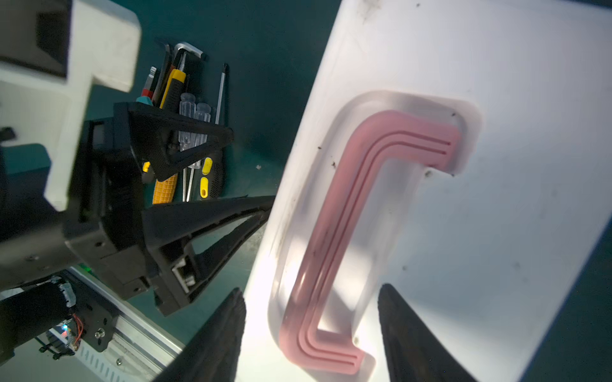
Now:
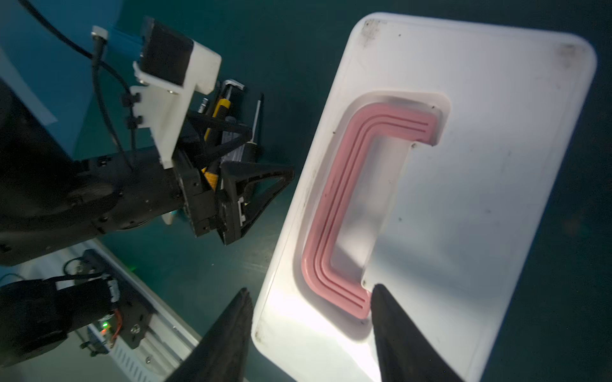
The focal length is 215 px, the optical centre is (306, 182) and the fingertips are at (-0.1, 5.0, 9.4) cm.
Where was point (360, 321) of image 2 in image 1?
[351, 375]
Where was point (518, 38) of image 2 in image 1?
[580, 18]
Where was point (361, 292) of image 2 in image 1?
[354, 350]
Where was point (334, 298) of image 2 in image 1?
[320, 365]
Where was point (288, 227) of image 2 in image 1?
[258, 279]
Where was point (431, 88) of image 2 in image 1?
[457, 93]
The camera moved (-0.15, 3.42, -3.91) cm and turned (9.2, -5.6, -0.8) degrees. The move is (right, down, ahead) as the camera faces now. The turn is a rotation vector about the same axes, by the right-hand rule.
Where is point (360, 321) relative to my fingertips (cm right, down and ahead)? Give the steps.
Same point in image 1: (351, 375)
Lens distortion: small
Without the rotation = (351, 375) rotated by (-9.2, 5.6, 0.8) degrees = (381, 457)
Disparity in y = 457 - 321 = 136 px
Pixels from centre = 457 - 182 = 275 px
Depth = (focal length · move down - pixels from centre · move ahead) / disparity = (215 · 3.42 - 275 · (-3.91)) / 136 = (735.3 - (-1075.25)) / 136 = 1810.55 / 136 = 13.3 cm
Right of the camera ≈ 3.4 cm
Down from the camera ≈ 8.1 cm
From the fingertips = (right, down, depth) - fingertips = (3.4, 8.1, 13.3) - (-0.1, 5.0, 9.4) = (3.5, 3.1, 3.9) cm
Between the fingers? no
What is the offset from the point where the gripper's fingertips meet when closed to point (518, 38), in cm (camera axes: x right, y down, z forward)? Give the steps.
Same point in image 1: (580, 18)
Lens distortion: small
Without the rotation = (580, 18) rotated by (-9.2, 5.6, 0.8) degrees = (609, 53)
Disparity in x = 609 - 518 = 91 px
Pixels from centre = 609 - 306 = 303 px
Depth = (focal length · move right - pixels from centre · move ahead) / disparity = (215 · (-0.15) - 303 · (-3.91)) / 91 = (-32.25 - (-1184.73)) / 91 = 1152.48 / 91 = 12.7 cm
Right of the camera ≈ 12.6 cm
Down from the camera ≈ -8.1 cm
From the fingertips = (right, down, depth) - fingertips = (12.6, -8.1, 12.7) - (-0.1, 5.0, 9.4) = (12.7, -13.1, 3.3) cm
Between the fingers? no
